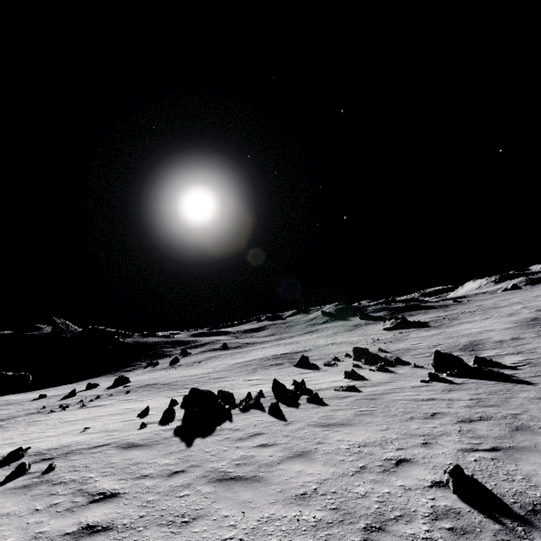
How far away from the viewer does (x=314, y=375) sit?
21.1 metres

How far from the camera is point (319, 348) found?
1610 inches

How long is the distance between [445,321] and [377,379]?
42.6 meters

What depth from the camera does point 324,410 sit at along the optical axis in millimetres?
10422

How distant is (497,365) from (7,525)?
21.5 meters

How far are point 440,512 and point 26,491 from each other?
7638 millimetres

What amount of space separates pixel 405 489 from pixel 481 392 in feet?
30.3

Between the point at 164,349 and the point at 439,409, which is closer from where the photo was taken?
the point at 439,409

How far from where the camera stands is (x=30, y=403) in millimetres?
28125

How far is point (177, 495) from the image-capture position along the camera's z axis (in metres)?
4.93

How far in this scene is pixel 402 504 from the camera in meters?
4.27

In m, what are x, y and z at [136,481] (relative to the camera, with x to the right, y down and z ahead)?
(-2.77, 4.37, 5.60)

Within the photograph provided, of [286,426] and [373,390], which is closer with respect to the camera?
[286,426]

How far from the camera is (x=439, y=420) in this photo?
26.9ft

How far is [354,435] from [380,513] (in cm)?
358

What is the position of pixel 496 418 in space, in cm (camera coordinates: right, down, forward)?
(671, 438, 803)

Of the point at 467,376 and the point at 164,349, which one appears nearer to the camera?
the point at 467,376

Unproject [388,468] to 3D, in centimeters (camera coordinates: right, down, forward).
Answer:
(237, 399, 545)

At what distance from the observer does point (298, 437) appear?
7.64m

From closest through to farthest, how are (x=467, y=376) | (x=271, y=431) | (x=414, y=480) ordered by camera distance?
(x=414, y=480) < (x=271, y=431) < (x=467, y=376)

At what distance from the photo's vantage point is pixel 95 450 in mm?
7910

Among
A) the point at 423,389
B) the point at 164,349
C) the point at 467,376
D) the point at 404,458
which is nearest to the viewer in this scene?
the point at 404,458

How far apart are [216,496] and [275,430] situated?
3.87 meters
